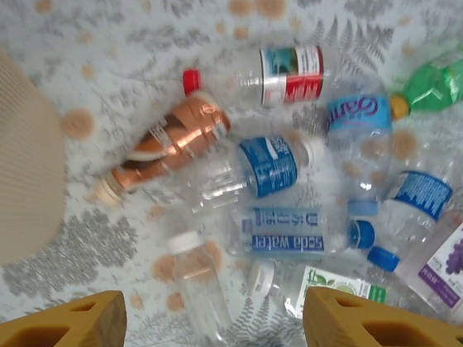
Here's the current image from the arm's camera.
### If the robot visits the red cap at x=192, y=75 first and then the green bottle at x=441, y=82, which way does it travel between them, left or right?
Right

### Excluding the object nearer the right edge of the view, which one remains, the green bottle at x=441, y=82 or the red cap at x=192, y=75?
The red cap

